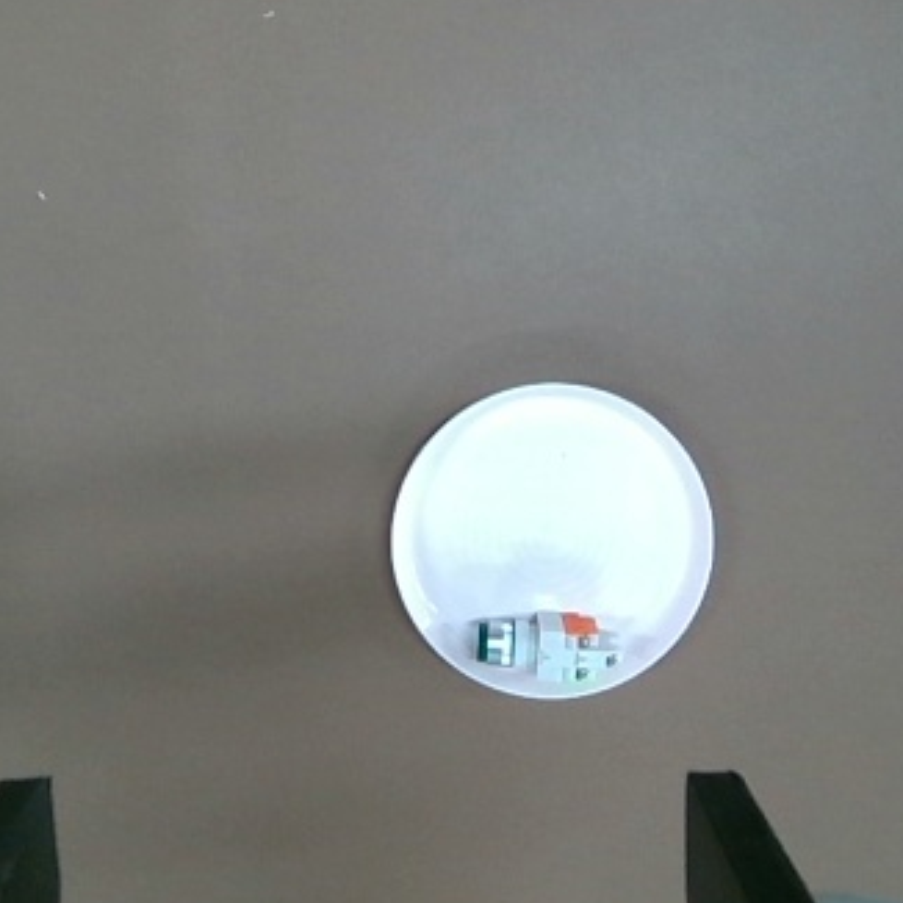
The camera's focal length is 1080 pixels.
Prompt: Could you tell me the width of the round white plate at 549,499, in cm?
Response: about 18.6 cm

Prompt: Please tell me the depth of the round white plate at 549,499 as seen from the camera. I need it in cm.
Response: about 62.6 cm

